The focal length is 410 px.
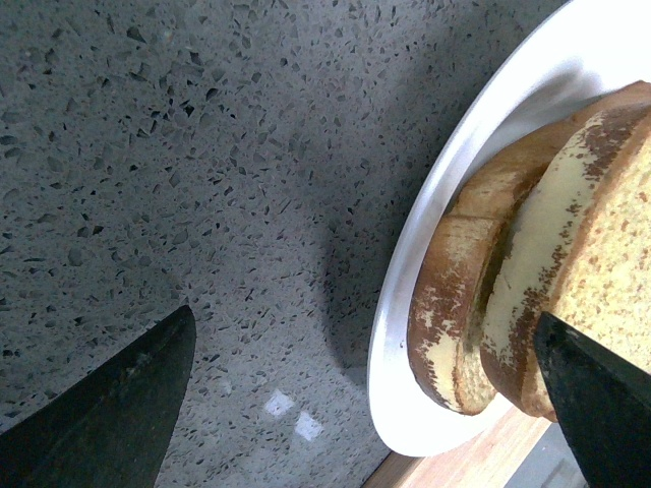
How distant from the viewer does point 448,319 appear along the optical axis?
0.12m

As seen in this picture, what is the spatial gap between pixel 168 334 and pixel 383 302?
5.3 centimetres

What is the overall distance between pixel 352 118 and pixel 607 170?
0.07 meters

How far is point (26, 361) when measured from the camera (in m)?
0.08

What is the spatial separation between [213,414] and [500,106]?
12.1cm

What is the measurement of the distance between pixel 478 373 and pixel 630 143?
0.276 feet

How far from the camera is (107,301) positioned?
0.09 meters

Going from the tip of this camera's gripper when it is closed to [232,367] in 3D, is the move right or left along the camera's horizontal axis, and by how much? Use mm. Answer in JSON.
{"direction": "left", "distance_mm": 38}

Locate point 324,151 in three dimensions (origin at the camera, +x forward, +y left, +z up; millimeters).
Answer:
(109, 0, 26)

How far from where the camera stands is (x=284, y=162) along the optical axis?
10.3 centimetres

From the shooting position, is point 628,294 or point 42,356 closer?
point 42,356

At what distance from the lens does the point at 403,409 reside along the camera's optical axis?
15.0cm

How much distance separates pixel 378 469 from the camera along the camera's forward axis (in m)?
0.22

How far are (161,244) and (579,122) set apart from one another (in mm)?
145

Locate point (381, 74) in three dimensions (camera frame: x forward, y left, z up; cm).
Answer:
(11.1, -1.6, 4.8)

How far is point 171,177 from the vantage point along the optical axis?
0.09 m

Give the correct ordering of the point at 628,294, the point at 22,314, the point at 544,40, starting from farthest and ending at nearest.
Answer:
the point at 628,294, the point at 544,40, the point at 22,314

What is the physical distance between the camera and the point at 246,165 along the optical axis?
97 mm

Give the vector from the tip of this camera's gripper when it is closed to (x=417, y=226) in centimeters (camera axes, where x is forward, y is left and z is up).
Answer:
(0.1, -1.3, 2.4)

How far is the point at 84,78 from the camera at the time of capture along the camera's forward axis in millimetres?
71

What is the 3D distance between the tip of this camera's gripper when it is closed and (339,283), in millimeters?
35

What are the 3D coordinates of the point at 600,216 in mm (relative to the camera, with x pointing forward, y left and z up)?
(105, -72, 9)

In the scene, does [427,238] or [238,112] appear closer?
[238,112]

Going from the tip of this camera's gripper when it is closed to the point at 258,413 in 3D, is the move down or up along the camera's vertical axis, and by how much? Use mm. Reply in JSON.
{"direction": "down", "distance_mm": 37}

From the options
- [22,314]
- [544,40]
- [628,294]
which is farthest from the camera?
[628,294]

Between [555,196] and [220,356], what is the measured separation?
103 millimetres

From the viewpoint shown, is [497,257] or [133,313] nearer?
[133,313]
